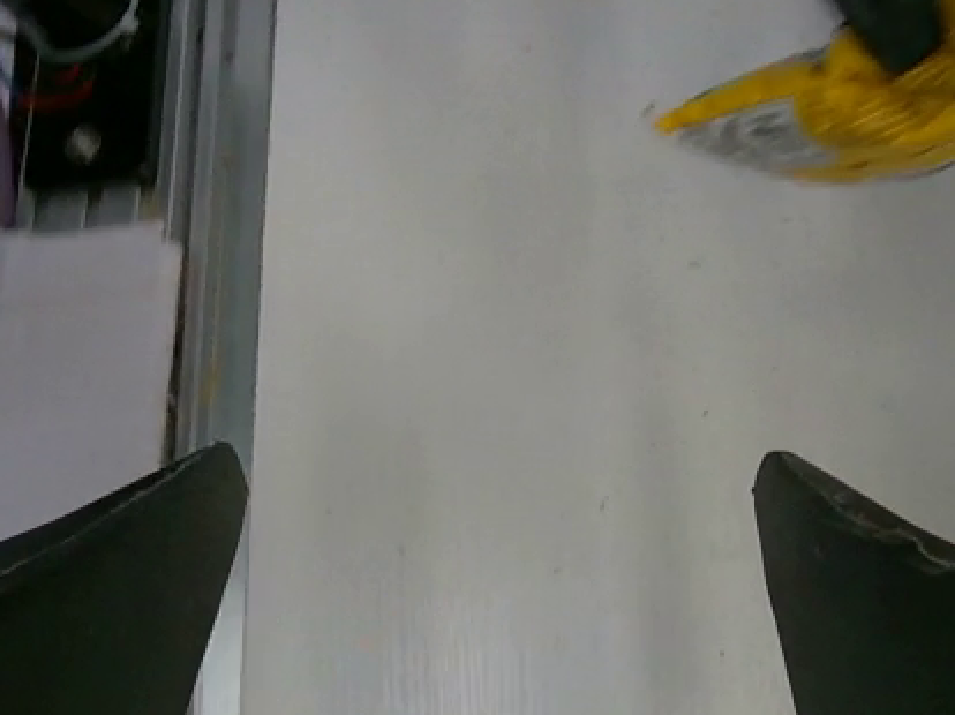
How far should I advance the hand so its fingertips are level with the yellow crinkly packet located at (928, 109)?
0.063 m.

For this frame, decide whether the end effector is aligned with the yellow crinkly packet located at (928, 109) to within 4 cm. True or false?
False.

